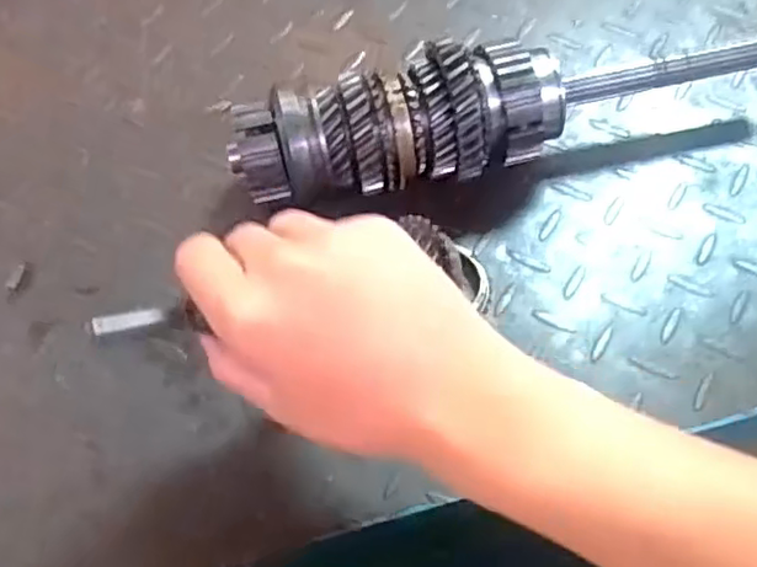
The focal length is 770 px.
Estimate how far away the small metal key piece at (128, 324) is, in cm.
29.2
